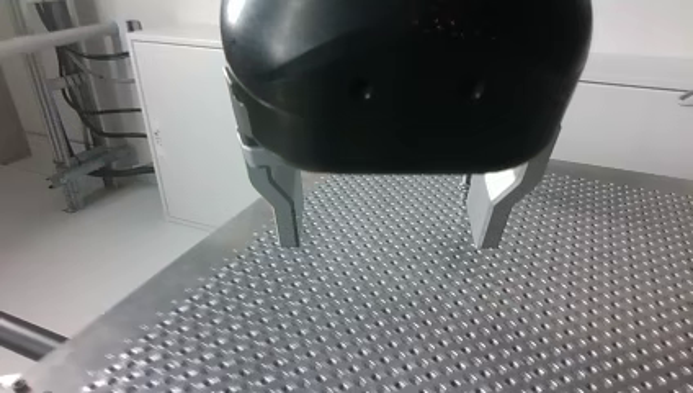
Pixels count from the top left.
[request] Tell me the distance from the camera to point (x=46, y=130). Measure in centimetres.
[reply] 197.7
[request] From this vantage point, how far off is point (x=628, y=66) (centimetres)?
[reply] 119.9
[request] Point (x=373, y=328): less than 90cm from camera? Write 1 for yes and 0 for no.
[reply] 1
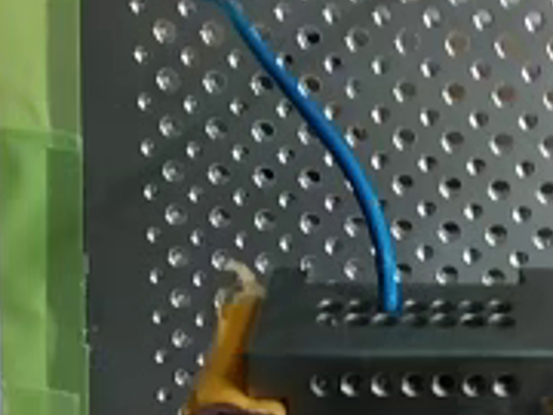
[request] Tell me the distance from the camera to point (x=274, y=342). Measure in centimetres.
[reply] 11.4
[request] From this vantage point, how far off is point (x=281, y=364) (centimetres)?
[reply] 11.2
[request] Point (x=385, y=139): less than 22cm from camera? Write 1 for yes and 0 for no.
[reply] 0
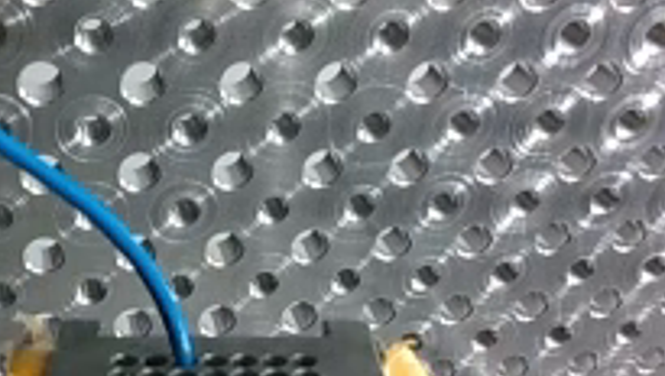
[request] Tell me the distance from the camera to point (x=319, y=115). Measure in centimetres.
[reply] 20.6
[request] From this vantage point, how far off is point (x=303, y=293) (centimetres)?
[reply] 22.8
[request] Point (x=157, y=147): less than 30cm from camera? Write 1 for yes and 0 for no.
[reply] 1
